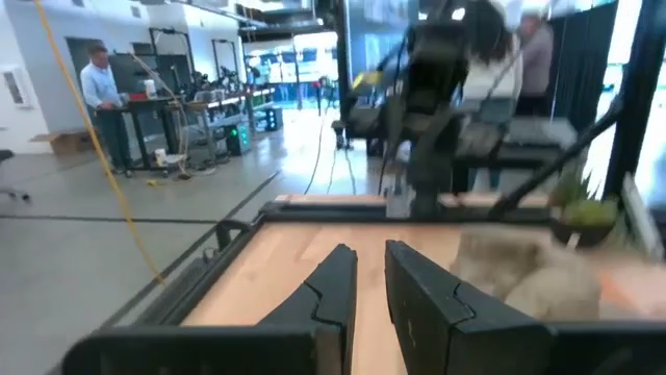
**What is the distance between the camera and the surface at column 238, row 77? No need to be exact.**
531 cm.

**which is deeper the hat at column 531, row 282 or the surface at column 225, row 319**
The surface at column 225, row 319.

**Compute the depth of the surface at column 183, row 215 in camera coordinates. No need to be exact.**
312 cm.

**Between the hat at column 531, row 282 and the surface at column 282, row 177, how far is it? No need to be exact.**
383 cm.

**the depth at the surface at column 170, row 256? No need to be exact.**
240 cm.

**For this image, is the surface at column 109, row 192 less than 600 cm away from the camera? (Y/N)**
Y.

